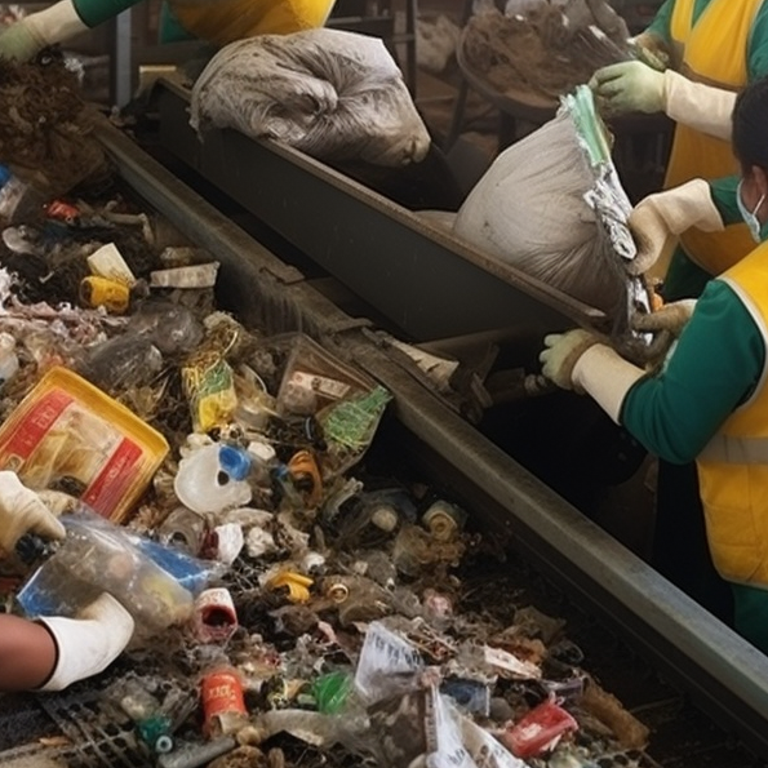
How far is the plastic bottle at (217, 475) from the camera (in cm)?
266.2
